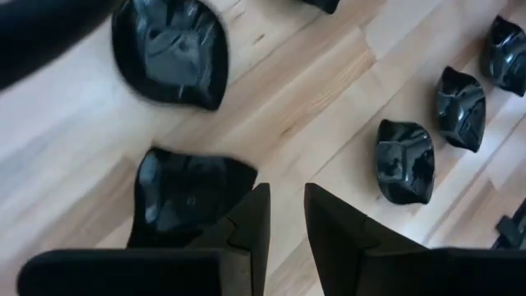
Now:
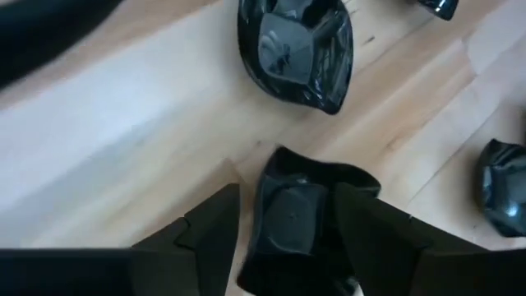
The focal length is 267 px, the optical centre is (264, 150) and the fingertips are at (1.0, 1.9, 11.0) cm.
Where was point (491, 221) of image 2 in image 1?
[389, 192]
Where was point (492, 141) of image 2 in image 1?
[384, 121]
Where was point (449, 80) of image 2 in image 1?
[348, 67]
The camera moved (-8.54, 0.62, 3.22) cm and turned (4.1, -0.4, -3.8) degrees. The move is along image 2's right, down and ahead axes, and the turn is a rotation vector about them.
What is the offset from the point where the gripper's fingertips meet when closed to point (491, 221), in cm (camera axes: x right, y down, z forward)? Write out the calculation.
Match in image 1: (389, 192)
Lens distortion: small
Corrected for the turn = (389, 192) rotated by (-4.1, 0.4, 3.8) degrees = (389, 220)
Parallax in x = 389 - 491 = -102 px
Pixels from centre = 389 - 264 = 125 px
Depth = (focal length * move right - pixels from centre * move ahead) / parallax = (267 * (-8.54) - 125 * 3.22) / (-102) = (-2280.18 - 402.5) / (-102) = -2682.68 / (-102) = 26.3 cm
Right of the camera: about 22.7 cm
Down from the camera: about 7.0 cm
Offset = (right, down, depth) - fingertips = (22.7, 7.0, 26.3) - (1.0, 1.9, 11.0) = (21.7, 5.1, 15.3) cm
Is that point where the fingertips would close? no
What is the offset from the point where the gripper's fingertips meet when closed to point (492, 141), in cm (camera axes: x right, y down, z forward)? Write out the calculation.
Match in image 1: (384, 121)
Lens distortion: small
Corrected for the turn = (384, 121) rotated by (-4.1, 0.4, 3.8) degrees = (387, 148)
Parallax in x = 387 - 492 = -105 px
Pixels from centre = 387 - 264 = 123 px
Depth = (focal length * move right - pixels from centre * move ahead) / parallax = (267 * (-8.54) - 123 * 3.22) / (-105) = (-2280.18 - 396.06) / (-105) = -2676.24 / (-105) = 25.5 cm
Right of the camera: about 22.1 cm
Down from the camera: about -0.9 cm
Offset = (right, down, depth) - fingertips = (22.1, -0.9, 25.5) - (1.0, 1.9, 11.0) = (21.1, -2.8, 14.5) cm
Is that point where the fingertips would close? no
